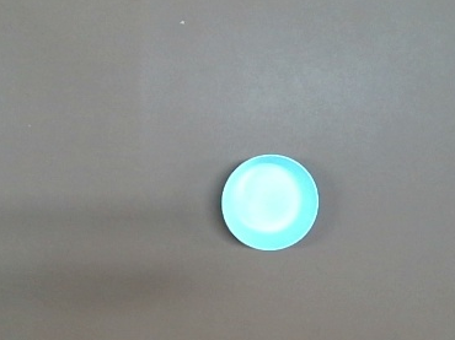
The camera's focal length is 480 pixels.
What is the distance between the camera and the blue bowl in centimeters? Just the number. -> 60.4
Can I get the width of the blue bowl in centimeters? Just the number. -> 12.1
